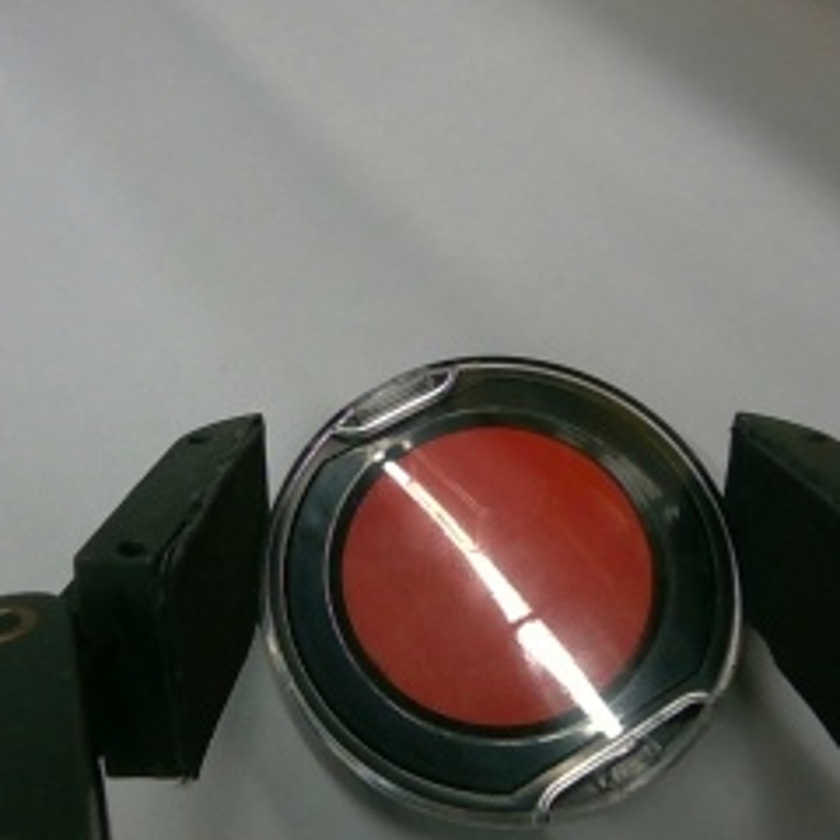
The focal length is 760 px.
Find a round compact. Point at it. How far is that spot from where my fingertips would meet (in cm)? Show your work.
Where the fingertips would meet: at (492, 463), depth ≈ 11.2 cm
Round compact: at (502, 579), depth ≈ 8.4 cm
Forward = object depth − fingertip depth = 8.4 − 11.2 = -2.8 cm
Right of the fingertips ≈ -0.1 cm
Down from the fingertips ≈ 1.1 cm
Distance = √(forward² + right² + down²) = √((-2.8)² + (-0.1)² + 1.1²) = 3.0 cm
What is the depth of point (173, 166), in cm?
14.4
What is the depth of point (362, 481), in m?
0.090
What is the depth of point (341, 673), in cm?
8.1
